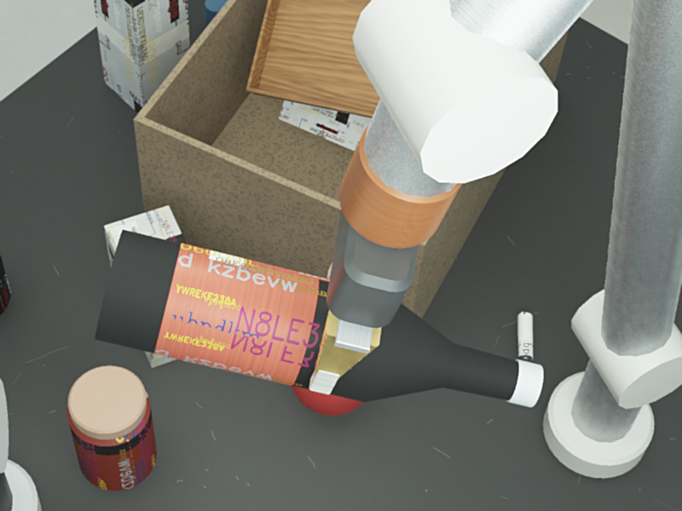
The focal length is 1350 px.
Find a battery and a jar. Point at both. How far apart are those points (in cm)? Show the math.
Battery: pixel (525, 336), depth ≈ 133.1 cm
Jar: pixel (112, 427), depth ≈ 113.9 cm
Gap in the image plane ≈ 38.0 cm
Depth gap = 133.1 - 113.9 = 19.2 cm
Distance = √(gap in the image plane² + depth gap²) = √(38.0² + 19.2²) = 42.6 cm
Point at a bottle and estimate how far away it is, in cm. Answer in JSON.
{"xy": [280, 327], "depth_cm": 87.8}
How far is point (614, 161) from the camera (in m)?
1.482
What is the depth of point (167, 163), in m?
1.290
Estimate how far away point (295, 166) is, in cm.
145.2
